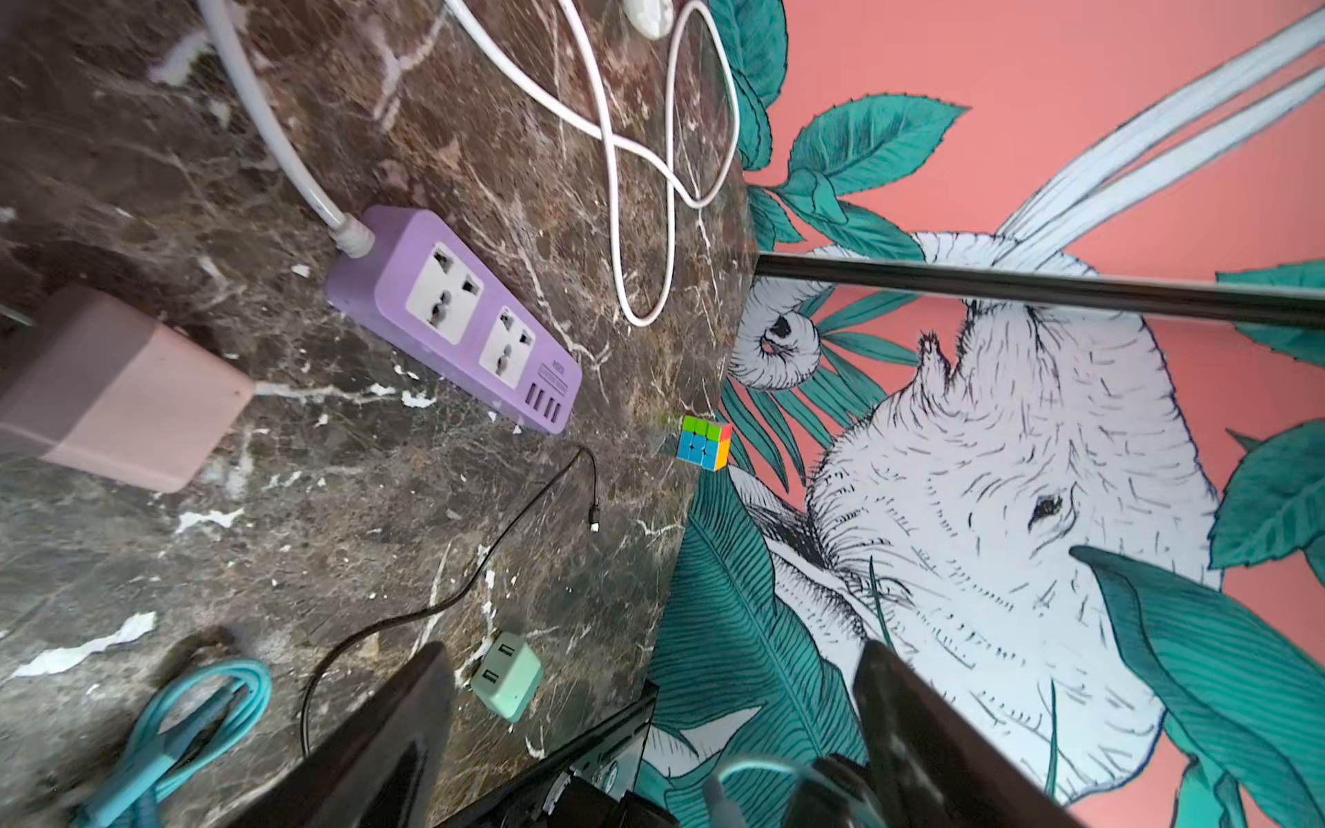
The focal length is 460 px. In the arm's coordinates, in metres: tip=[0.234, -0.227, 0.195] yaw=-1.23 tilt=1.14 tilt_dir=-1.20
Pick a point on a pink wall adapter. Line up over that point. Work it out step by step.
Pink wall adapter: at (121, 403)
Where the gripper would land: (180, 457)
Error right in the image: about -0.012 m
Error up in the image: about 0.031 m
Image right, in the arm's axes = (cos(yaw), sin(yaw)) = (cos(-1.23), sin(-1.23)) = (0.334, -0.942)
Image up, in the arm's axes = (-sin(yaw), cos(yaw)) = (0.942, 0.334)
Move = error right * image right + error up * image up = -0.012 * (0.334, -0.942) + 0.031 * (0.942, 0.334) = (0.025, 0.022) m
Target = tip + move = (0.234, -0.227) + (0.025, 0.022) = (0.259, -0.205) m
Distance to move = sqrt(0.025^2 + 0.022^2) = 0.033 m
Lined up to begin with (within 0.02 m)? 0.033 >= 0.02, so no
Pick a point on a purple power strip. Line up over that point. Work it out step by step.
Purple power strip: at (421, 291)
Where the gripper would land: (180, 457)
Error right in the image: about 0.086 m
Error up in the image: about 0.041 m
Image right, in the arm's axes = (cos(yaw), sin(yaw)) = (cos(-1.23), sin(-1.23)) = (0.334, -0.942)
Image up, in the arm's axes = (-sin(yaw), cos(yaw)) = (0.942, 0.334)
Move = error right * image right + error up * image up = 0.086 * (0.334, -0.942) + 0.041 * (0.942, 0.334) = (0.067, -0.067) m
Target = tip + move = (0.234, -0.227) + (0.067, -0.067) = (0.301, -0.294) m
Distance to move = sqrt(0.067^2 + (-0.067)^2) = 0.095 m
Lined up to begin with (within 0.02 m)? 0.095 >= 0.02, so no
